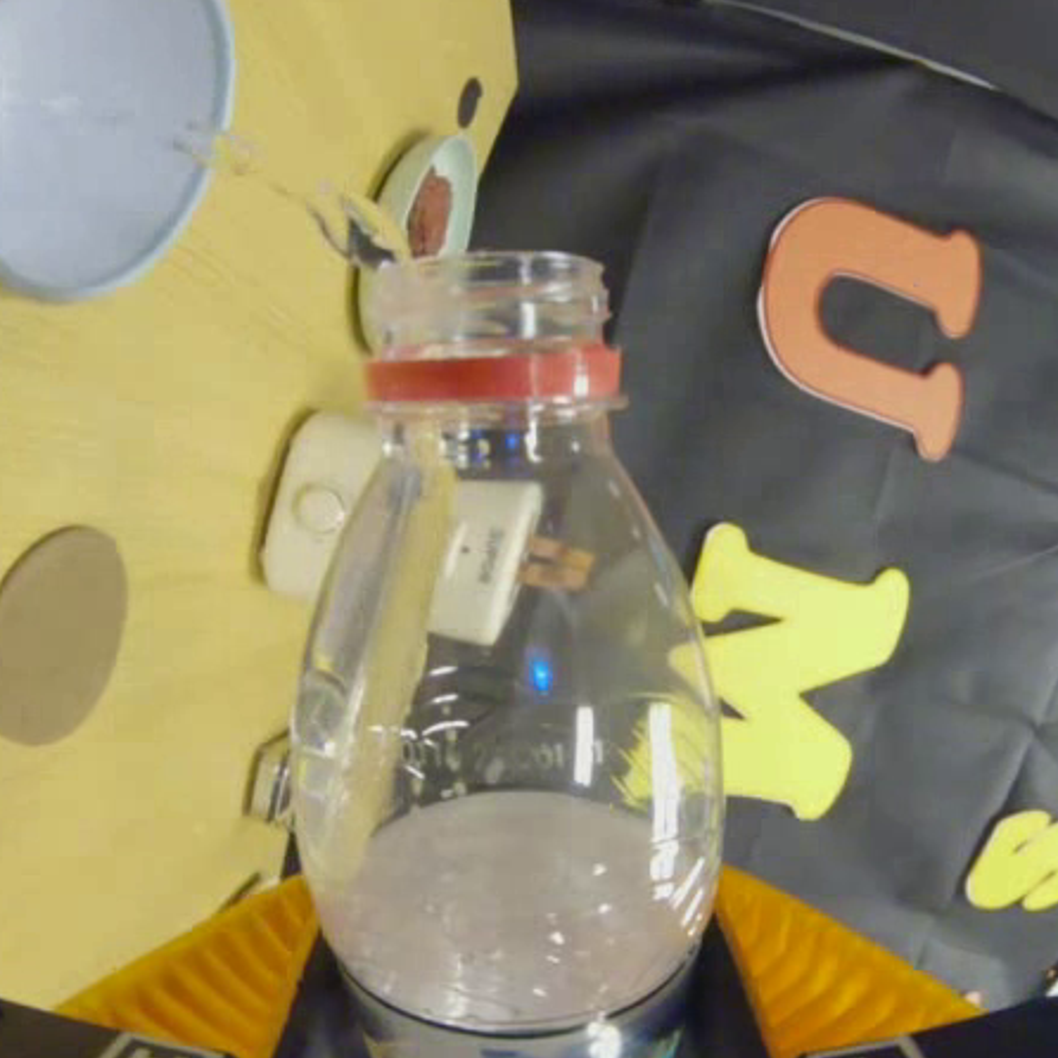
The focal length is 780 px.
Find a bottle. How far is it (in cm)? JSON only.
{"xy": [501, 731], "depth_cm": 9.0}
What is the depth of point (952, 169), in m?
0.818
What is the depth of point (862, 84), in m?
0.793
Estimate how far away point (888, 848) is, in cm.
90.2
